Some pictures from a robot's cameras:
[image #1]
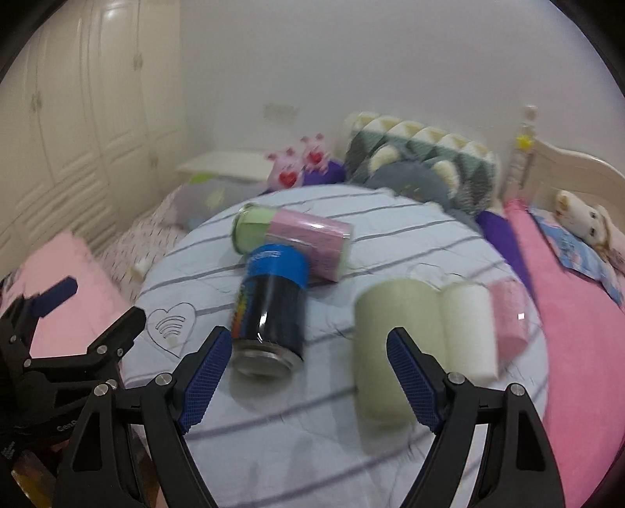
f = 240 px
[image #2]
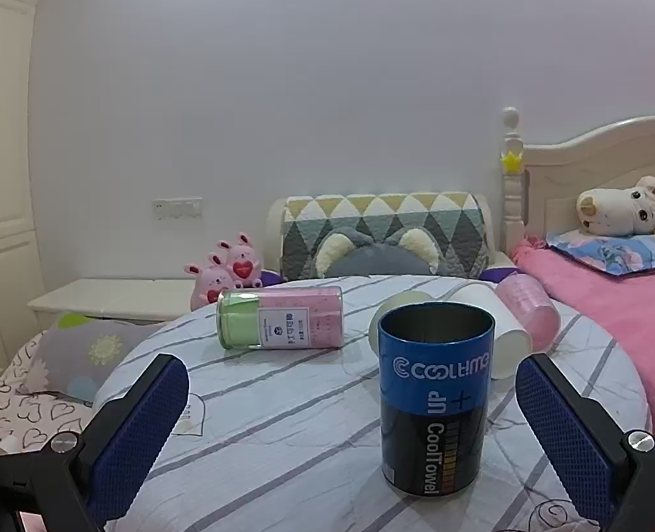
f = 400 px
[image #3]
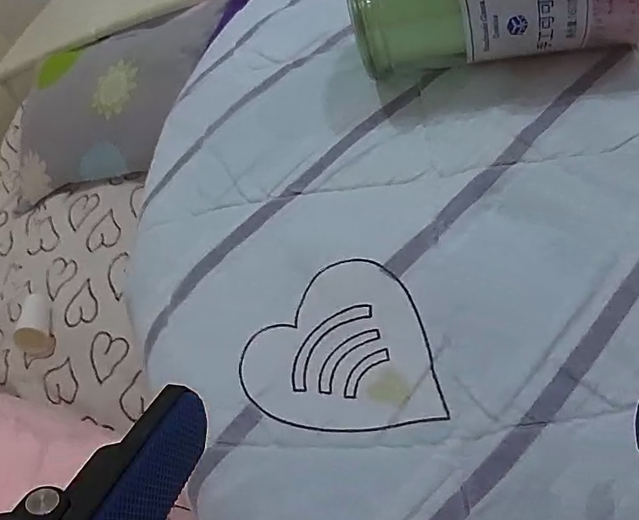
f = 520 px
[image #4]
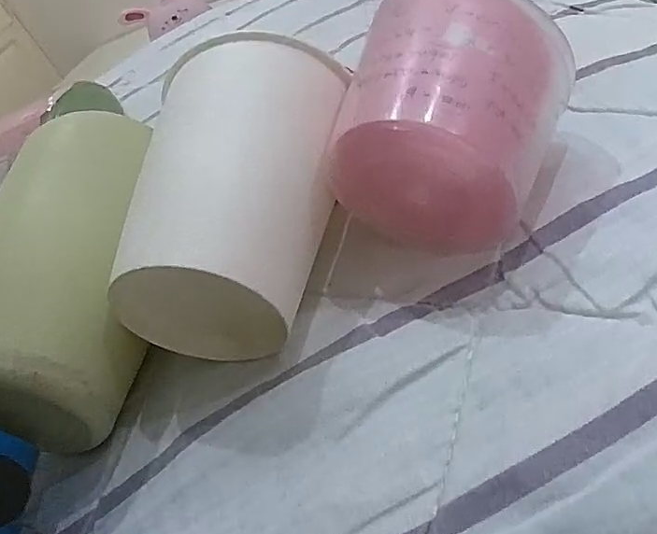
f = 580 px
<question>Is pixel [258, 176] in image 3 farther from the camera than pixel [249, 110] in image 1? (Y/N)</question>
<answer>N.</answer>
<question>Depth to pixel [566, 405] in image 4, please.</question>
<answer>0.122 meters.</answer>
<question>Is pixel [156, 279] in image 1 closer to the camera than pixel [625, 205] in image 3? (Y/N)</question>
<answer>N.</answer>
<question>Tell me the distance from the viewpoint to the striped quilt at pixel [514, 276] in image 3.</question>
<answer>0.160 meters.</answer>
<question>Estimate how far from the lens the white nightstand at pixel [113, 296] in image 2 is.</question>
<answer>1.431 meters.</answer>
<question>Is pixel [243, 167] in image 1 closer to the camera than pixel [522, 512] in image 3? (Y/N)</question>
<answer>N.</answer>
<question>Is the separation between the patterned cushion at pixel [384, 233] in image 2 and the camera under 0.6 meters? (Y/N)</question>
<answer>N.</answer>
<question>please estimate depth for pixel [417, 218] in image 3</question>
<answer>0.184 meters.</answer>
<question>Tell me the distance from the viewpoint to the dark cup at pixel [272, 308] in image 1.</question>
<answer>0.177 meters.</answer>
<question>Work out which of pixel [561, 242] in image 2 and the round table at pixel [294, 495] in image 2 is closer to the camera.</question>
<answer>The round table at pixel [294, 495] in image 2.</answer>
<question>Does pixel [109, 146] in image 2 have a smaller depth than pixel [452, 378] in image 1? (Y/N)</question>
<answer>N.</answer>
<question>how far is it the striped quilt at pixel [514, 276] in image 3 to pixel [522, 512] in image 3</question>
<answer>0.075 meters.</answer>
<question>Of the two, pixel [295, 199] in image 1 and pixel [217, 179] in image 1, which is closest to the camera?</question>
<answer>Pixel [295, 199] in image 1.</answer>
